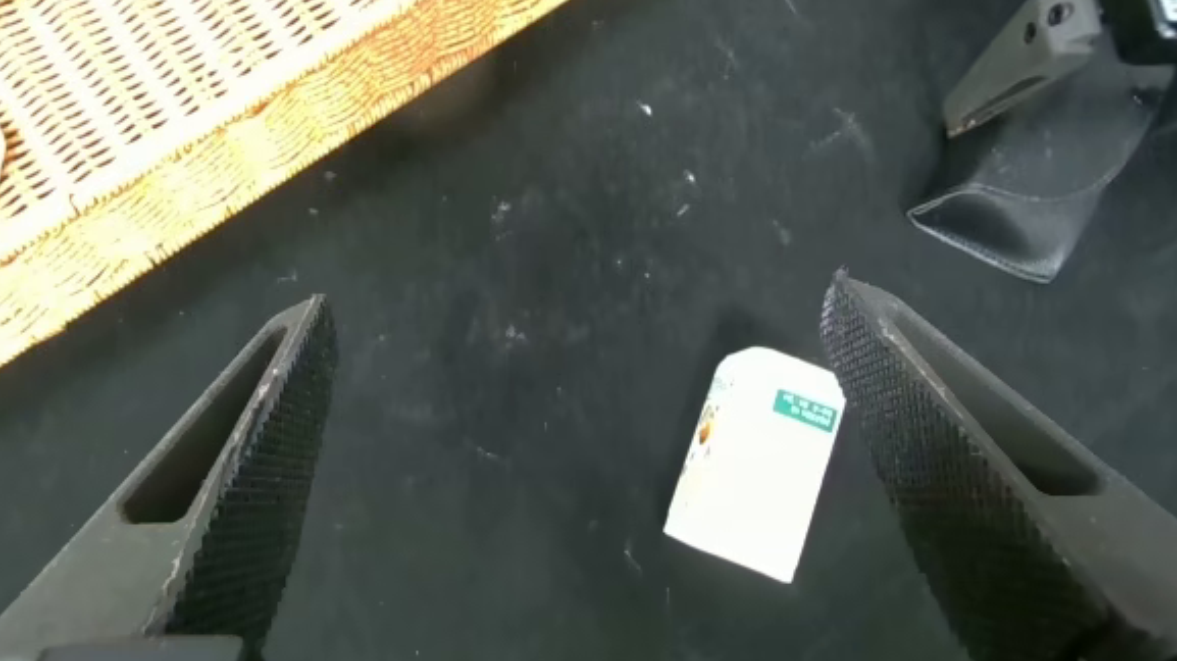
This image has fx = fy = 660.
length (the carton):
3 inches
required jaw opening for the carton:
2 inches
